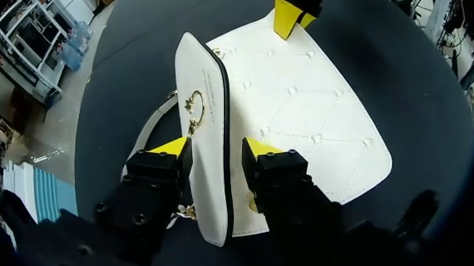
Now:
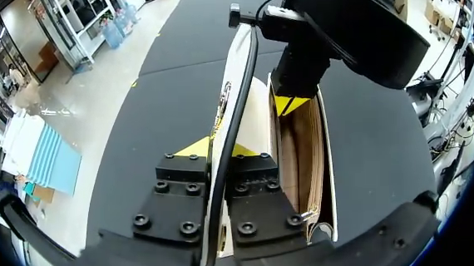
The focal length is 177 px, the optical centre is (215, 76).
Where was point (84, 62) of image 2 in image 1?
[53, 94]
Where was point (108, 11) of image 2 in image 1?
[60, 35]
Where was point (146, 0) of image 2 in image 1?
[94, 13]
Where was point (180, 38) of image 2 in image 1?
[126, 19]
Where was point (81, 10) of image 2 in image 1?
[35, 43]
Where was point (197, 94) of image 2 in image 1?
[153, 58]
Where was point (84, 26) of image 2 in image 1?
[41, 58]
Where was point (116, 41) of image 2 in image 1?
[76, 61]
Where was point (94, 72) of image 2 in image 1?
[64, 100]
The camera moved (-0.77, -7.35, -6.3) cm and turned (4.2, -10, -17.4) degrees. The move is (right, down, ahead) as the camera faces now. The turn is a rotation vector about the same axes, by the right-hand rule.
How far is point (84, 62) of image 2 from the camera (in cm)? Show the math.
Same point in image 1: (53, 94)
Lens distortion: too large to triangulate
Depth ≈ 265.9 cm
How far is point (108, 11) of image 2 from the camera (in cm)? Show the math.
Same point in image 1: (60, 35)
Lens distortion: too large to triangulate
Depth ≈ 326.4 cm
